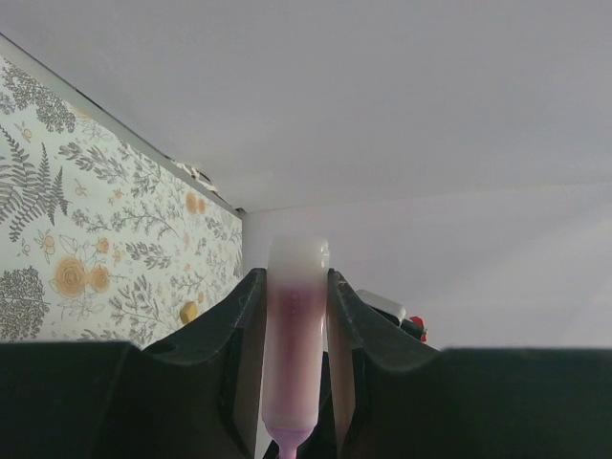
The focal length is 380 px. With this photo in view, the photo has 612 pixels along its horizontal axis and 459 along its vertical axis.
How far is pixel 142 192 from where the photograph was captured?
508 mm

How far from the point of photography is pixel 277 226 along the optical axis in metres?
0.918

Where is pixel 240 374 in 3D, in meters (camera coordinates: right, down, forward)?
(-0.012, 0.029, 0.077)

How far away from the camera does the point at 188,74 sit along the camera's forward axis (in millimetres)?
419

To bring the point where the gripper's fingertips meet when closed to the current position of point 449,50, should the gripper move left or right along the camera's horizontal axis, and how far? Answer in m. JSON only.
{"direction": "right", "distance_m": 0.160}

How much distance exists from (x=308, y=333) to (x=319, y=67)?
1.153 feet

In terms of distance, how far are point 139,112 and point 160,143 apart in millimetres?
90

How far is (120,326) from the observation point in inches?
17.30

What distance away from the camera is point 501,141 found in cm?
60.0

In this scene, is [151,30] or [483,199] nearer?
[151,30]

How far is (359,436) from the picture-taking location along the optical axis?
70 millimetres

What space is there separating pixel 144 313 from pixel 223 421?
0.466 m

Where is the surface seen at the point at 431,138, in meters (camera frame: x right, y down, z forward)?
(0.210, -0.149, 0.589)

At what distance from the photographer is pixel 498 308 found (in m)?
0.784

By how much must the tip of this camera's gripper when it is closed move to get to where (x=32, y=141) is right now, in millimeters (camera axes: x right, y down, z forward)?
(-244, -102, 192)

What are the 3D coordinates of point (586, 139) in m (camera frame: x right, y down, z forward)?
(0.462, -0.150, 0.594)

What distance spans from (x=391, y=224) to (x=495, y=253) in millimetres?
230

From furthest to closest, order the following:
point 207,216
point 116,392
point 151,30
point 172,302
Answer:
point 207,216 > point 172,302 > point 151,30 > point 116,392

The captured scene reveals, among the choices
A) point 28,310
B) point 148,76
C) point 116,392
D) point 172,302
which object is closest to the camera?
point 116,392

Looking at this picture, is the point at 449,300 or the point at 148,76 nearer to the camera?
the point at 148,76

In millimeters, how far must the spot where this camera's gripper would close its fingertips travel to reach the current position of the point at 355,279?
724

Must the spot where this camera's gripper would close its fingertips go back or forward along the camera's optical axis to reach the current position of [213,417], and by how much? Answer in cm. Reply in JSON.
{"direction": "back", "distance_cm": 8.9}

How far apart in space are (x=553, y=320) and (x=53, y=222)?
0.877 m

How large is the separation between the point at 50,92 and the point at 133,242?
0.190 m

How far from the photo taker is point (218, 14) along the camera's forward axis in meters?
0.337

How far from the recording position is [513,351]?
0.034m

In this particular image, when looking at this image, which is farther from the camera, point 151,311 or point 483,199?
point 483,199
